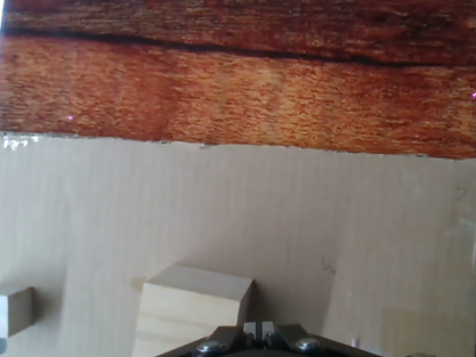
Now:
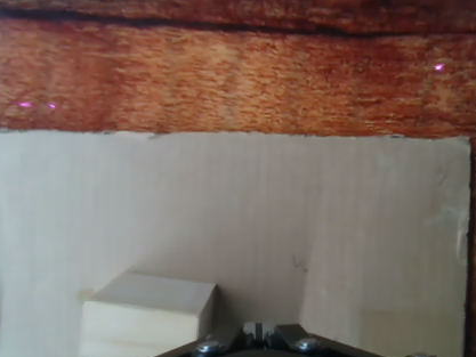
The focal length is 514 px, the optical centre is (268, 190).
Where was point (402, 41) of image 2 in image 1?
[429, 71]
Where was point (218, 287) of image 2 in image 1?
[255, 282]
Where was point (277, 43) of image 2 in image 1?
[316, 69]
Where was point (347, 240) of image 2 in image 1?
[372, 246]
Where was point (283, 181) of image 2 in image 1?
[316, 191]
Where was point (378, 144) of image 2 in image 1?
[403, 161]
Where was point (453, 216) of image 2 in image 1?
[470, 229]
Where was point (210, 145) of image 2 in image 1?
[253, 156]
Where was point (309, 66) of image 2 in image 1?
[344, 90]
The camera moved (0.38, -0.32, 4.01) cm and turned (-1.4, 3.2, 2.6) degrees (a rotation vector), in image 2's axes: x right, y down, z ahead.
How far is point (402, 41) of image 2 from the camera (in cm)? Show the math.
In image 1: (429, 71)
Lens distortion: small
Without the rotation = (429, 71) rotated by (1.4, -3.2, -2.6) degrees = (393, 53)
Parallax in y = 53 − 41 = 12 px
Pixels from centre = 53 − 190 = -137 px
Depth = (focal length × move down − pixels from centre × move ahead) ÷ parallax = (514 × (-0.32) − (-137) × 4.01) ÷ 12 = (-164.48 − (-549.37)) ÷ 12 = 384.89 ÷ 12 = 32.1 cm
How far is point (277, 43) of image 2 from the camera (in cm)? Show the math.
In image 1: (316, 69)
Lens distortion: small
Without the rotation = (316, 69) rotated by (1.4, -3.2, -2.6) degrees = (282, 55)
Parallax in y = 55 − 43 = 12 px
Pixels from centre = 55 − 190 = -135 px
Depth = (focal length × move down − pixels from centre × move ahead) ÷ parallax = (514 × (-0.32) − (-135) × 4.01) ÷ 12 = (-164.48 − (-541.35)) ÷ 12 = 376.87 ÷ 12 = 31.4 cm
